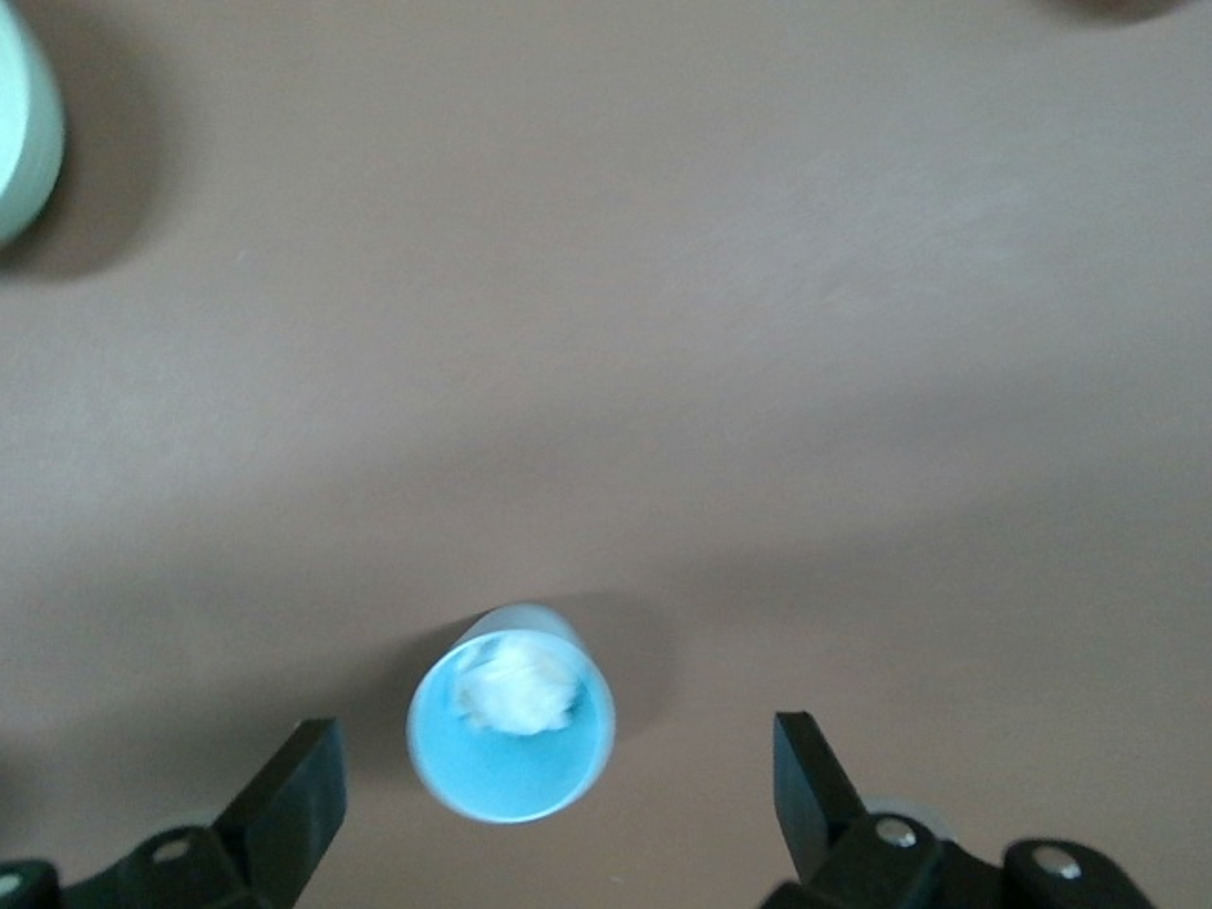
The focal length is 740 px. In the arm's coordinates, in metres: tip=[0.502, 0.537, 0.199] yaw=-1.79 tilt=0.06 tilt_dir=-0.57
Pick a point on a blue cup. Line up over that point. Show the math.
Blue cup: pixel (499, 777)
Going straight down, the gripper lands at: (576, 553)
Error right in the picture ≈ -0.034 m
Error up in the picture ≈ -0.088 m
Picture right, in the arm's axes = (cos(yaw), sin(yaw)) = (cos(-1.79), sin(-1.79)) = (-0.217, -0.976)
Picture up, in the arm's axes = (-sin(yaw), cos(yaw)) = (0.976, -0.217)
Move = error right * picture right + error up * picture up = -0.034 * (-0.217, -0.976) + (-0.088) * (0.976, -0.217) = (-0.079, 0.052) m
New position = tip + move = (0.502, 0.537) + (-0.079, 0.052) = (0.423, 0.589) m
Length of the move = sqrt((-0.079)^2 + 0.052^2) = 0.095 m
Lined up to begin with (within 0.02 m)? 0.095 >= 0.02, so no
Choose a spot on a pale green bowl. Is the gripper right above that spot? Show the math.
Pale green bowl: pixel (31, 190)
Going straight down, the gripper lands at: (576, 553)
Error right in the picture ≈ -0.239 m
Error up in the picture ≈ 0.170 m
Picture right, in the arm's axes = (cos(yaw), sin(yaw)) = (cos(-1.79), sin(-1.79)) = (-0.217, -0.976)
Picture up, in the arm's axes = (-sin(yaw), cos(yaw)) = (0.976, -0.217)
Move = error right * picture right + error up * picture up = -0.239 * (-0.217, -0.976) + 0.170 * (0.976, -0.217) = (0.218, 0.196) m
New position = tip + move = (0.502, 0.537) + (0.218, 0.196) = (0.720, 0.733) m
Length of the move = sqrt(0.218^2 + 0.196^2) = 0.293 m
Lined up (within 0.02 m)? 0.293 >= 0.02, so no
